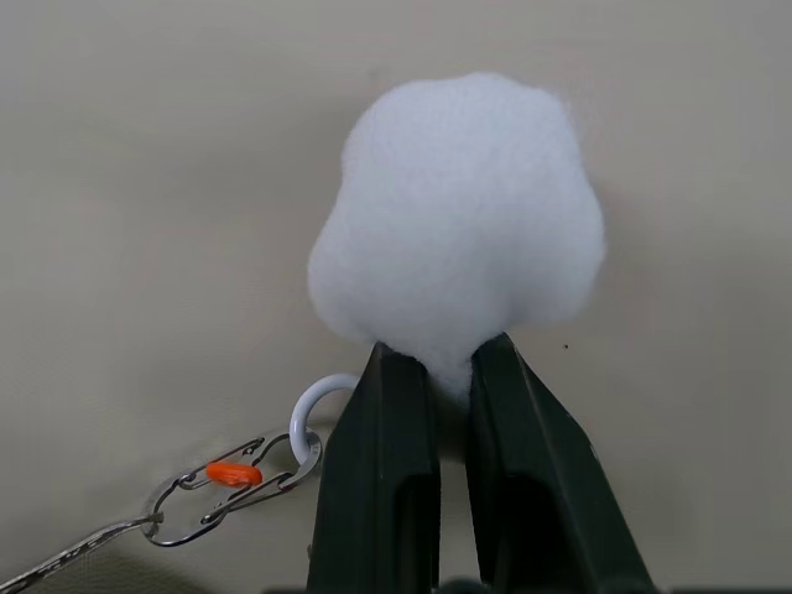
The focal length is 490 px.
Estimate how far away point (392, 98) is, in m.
0.079
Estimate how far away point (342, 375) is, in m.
0.096
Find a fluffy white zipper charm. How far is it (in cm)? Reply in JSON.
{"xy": [457, 224], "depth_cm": 6.8}
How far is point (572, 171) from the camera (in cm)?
7.6
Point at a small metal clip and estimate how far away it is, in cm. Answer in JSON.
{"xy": [234, 477], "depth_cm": 9.5}
